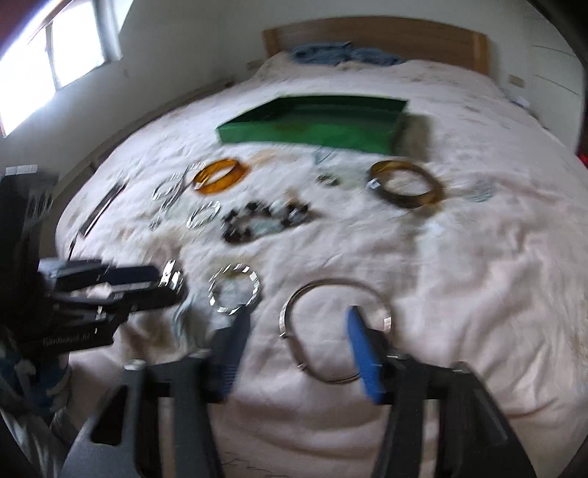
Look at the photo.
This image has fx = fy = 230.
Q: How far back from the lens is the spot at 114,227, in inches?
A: It's about 10.7 inches away.
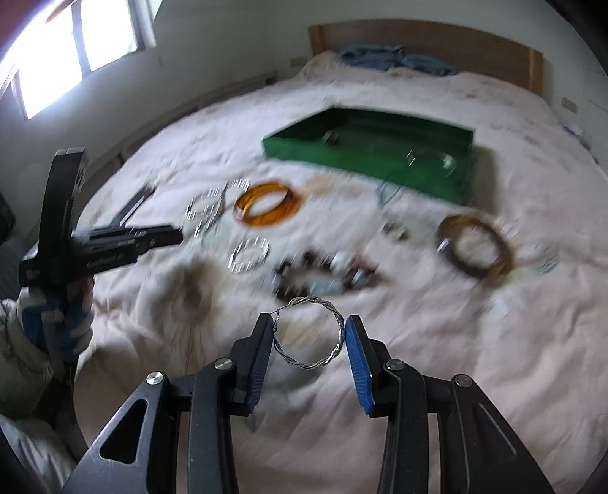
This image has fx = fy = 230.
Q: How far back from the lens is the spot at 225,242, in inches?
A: It's about 9.3 inches away.
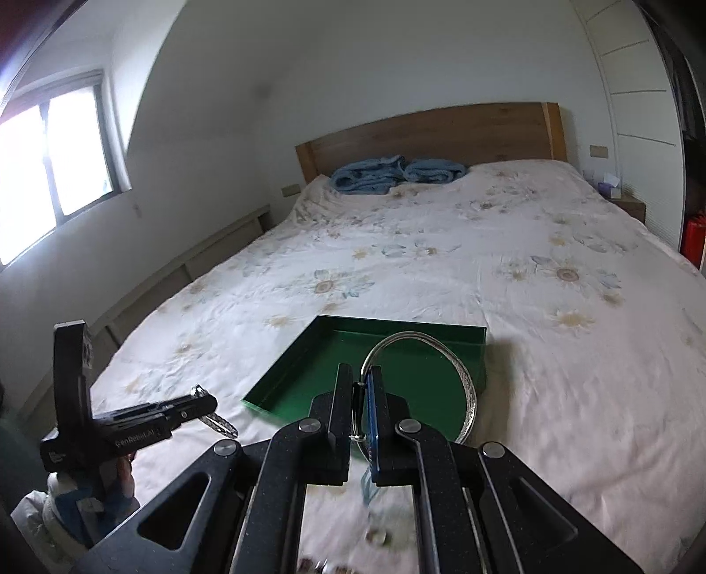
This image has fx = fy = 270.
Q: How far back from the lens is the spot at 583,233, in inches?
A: It's about 22.1 inches away.
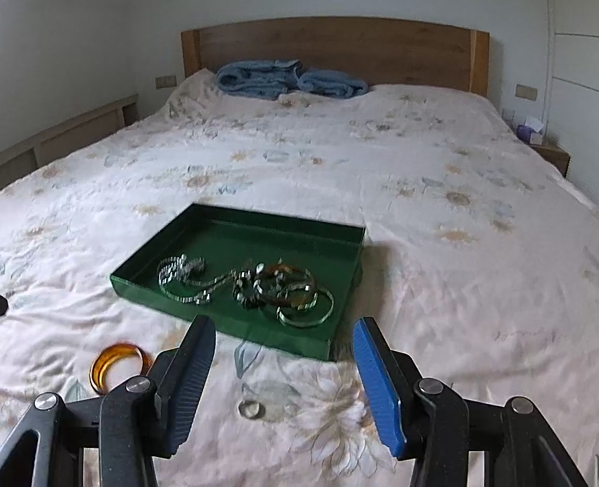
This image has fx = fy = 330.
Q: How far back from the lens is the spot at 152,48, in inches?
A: It's about 68.9 inches away.
